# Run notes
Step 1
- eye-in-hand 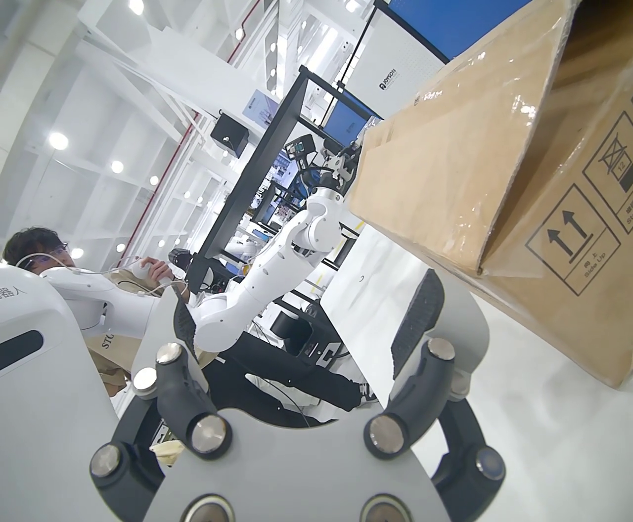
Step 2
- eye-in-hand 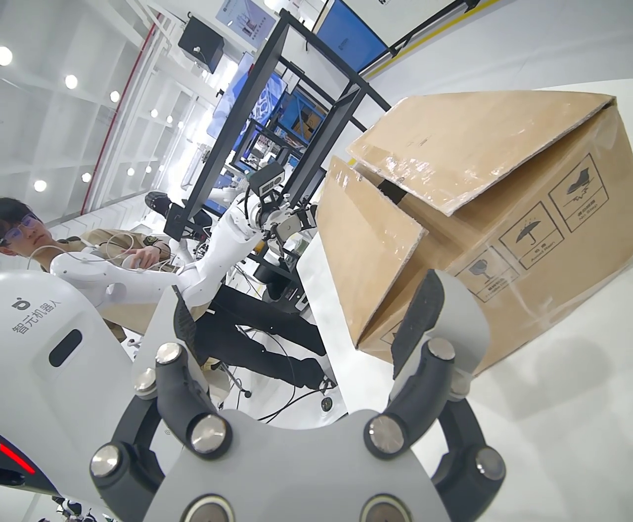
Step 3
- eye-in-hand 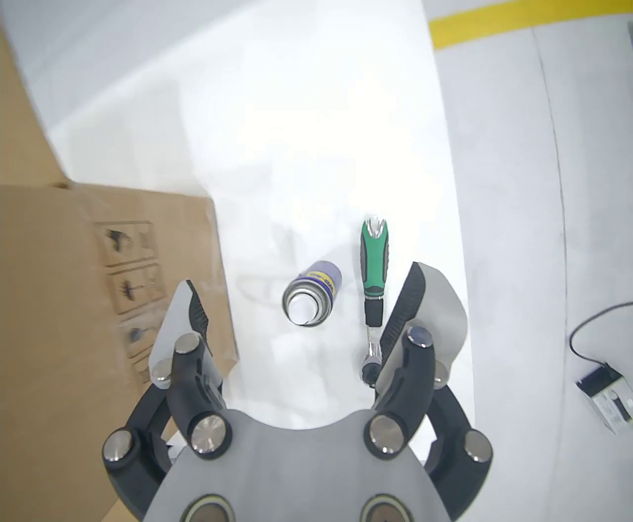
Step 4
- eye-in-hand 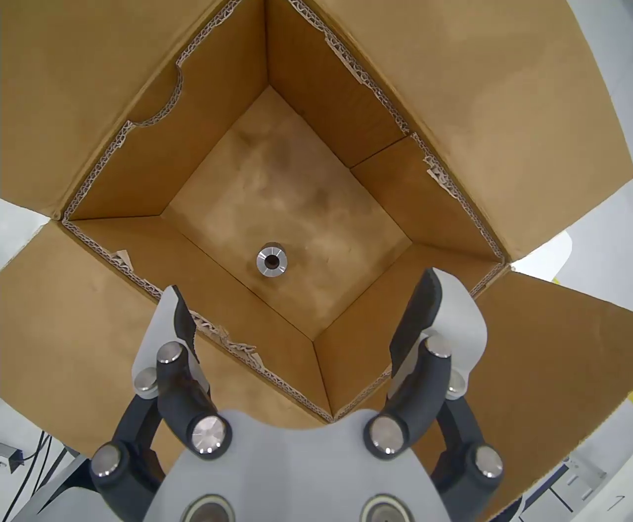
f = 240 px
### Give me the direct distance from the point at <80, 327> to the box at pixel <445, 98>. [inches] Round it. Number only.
12

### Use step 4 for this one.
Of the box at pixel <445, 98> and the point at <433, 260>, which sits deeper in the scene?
point at <433, 260>

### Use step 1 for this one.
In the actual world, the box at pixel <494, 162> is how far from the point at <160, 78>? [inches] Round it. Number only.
187

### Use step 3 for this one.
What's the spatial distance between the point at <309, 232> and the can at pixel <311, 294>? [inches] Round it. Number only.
5

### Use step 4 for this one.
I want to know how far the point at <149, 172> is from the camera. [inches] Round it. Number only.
9

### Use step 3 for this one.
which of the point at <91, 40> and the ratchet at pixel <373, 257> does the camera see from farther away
point at <91, 40>

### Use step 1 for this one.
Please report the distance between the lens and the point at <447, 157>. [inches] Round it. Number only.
6

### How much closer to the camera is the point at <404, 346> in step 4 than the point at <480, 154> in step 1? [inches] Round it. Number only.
1

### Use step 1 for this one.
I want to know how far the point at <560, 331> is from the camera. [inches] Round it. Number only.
5

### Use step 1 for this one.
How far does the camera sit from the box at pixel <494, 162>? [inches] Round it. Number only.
4

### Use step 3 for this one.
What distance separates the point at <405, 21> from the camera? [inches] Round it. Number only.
8

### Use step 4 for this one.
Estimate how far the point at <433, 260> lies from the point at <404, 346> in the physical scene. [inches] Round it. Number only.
10

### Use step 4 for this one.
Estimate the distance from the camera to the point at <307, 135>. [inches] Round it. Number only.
12

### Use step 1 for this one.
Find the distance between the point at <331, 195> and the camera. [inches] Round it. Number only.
20

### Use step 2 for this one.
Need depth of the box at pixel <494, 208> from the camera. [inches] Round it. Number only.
6

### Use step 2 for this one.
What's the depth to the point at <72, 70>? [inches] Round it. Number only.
118

